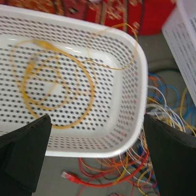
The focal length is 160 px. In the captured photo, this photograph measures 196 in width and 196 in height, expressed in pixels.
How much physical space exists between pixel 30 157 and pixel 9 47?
0.312m

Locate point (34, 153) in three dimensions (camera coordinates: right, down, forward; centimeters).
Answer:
(-4.5, 3.8, 11.0)

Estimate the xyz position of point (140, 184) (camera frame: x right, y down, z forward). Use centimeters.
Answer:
(10.5, 21.5, 39.5)

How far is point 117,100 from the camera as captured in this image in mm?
378

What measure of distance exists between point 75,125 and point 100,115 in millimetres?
62

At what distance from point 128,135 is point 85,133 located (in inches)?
4.09

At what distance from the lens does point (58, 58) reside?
35.9 cm

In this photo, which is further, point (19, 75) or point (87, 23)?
point (19, 75)

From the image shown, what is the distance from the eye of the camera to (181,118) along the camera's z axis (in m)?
0.433

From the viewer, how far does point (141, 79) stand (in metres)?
0.310

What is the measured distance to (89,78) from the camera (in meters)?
0.366

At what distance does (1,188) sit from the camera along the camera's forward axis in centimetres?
7.5

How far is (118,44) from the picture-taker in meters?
0.330

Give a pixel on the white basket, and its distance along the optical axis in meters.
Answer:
(135, 61), 0.324 meters

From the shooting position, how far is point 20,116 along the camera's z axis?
0.339 m

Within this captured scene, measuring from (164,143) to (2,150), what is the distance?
9.3 cm

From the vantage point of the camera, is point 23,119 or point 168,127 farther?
point 23,119

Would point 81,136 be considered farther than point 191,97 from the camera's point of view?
No
